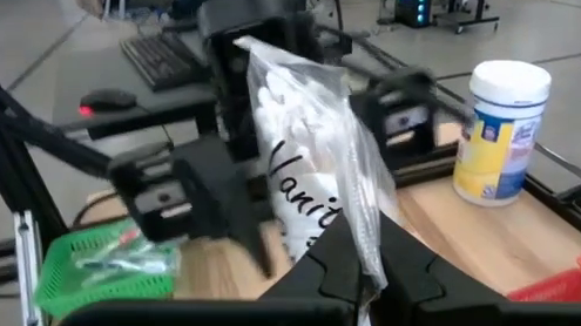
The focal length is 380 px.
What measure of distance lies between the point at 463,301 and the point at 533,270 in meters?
0.534

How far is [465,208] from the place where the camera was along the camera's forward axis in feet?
1.952

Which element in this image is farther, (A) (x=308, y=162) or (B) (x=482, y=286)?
(A) (x=308, y=162)

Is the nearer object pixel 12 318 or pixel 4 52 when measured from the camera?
pixel 12 318

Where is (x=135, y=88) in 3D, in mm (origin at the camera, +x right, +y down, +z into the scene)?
(-372, -181, 951)

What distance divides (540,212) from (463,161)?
0.478ft

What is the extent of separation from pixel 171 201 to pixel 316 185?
0.119 metres

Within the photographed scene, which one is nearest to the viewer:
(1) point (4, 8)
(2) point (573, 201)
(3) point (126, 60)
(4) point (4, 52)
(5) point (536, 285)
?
(5) point (536, 285)

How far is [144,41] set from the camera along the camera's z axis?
1.226 m

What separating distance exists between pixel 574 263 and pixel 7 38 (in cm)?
546.1

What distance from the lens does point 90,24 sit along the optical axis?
468.7 cm

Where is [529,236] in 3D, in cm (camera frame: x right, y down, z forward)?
(35.4, 10.9, 53.0)

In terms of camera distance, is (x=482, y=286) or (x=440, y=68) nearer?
(x=482, y=286)

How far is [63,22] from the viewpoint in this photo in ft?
15.803

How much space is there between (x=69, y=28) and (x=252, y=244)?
5.386 m

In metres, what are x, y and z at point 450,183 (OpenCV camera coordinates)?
(0.285, 0.037, 0.655)

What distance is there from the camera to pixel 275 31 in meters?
0.194

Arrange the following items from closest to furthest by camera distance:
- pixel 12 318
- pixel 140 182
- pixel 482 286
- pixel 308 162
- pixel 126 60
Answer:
pixel 482 286
pixel 308 162
pixel 140 182
pixel 12 318
pixel 126 60

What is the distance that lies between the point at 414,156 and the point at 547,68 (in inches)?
160.23

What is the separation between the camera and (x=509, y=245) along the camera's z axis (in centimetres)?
51.9

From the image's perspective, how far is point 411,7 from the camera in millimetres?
4920

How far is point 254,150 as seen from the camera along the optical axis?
0.215 metres

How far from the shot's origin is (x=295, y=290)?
6.1 cm
